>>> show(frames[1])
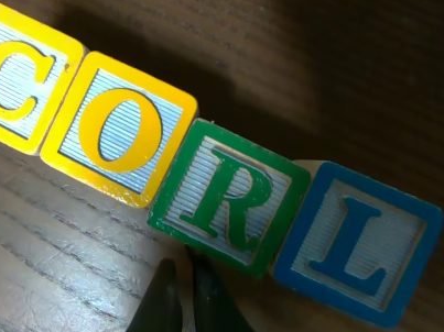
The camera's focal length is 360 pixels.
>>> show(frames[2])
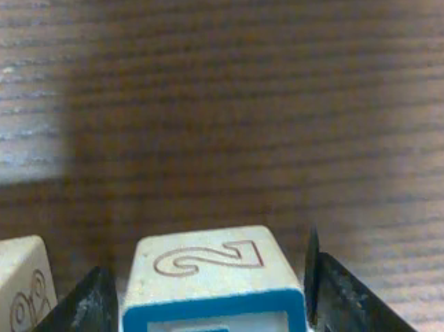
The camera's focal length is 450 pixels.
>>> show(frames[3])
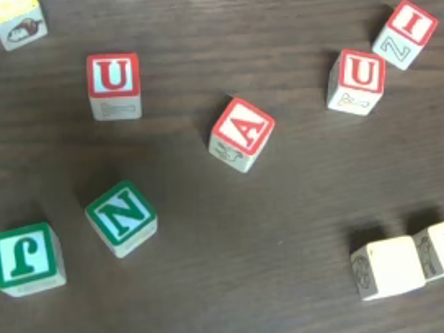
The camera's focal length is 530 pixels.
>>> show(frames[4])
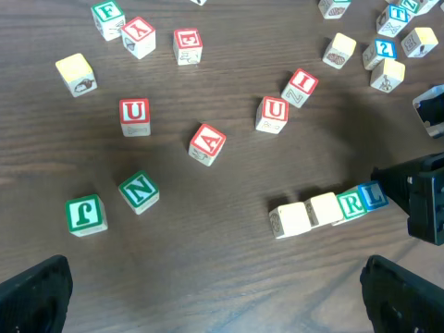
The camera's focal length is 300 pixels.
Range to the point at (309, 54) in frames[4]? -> 43.2 cm
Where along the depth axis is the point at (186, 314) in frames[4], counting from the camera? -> 28.2 cm
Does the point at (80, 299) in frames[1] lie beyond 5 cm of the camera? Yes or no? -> yes
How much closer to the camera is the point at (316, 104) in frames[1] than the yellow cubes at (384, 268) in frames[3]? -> 18.2 cm
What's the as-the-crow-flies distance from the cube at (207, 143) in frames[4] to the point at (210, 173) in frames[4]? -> 3.9 cm
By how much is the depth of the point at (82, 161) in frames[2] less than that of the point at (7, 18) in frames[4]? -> 26.5 cm
